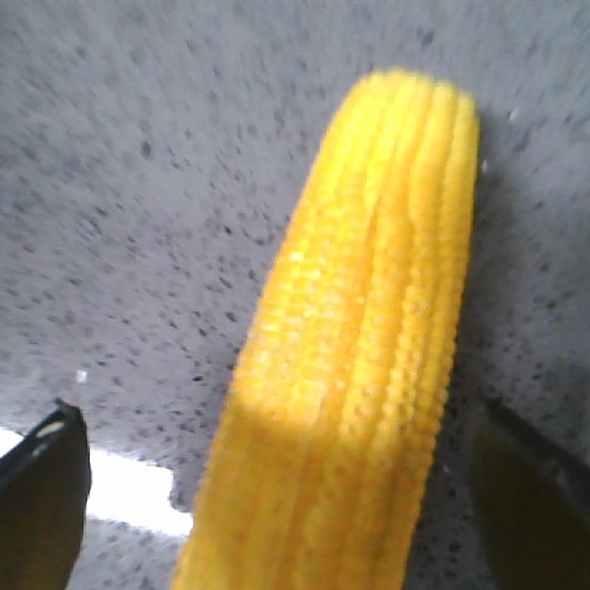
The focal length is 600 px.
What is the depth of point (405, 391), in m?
0.136
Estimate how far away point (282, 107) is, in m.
0.200
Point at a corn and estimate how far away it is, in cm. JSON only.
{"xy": [310, 497], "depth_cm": 12.7}
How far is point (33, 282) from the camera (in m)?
0.197
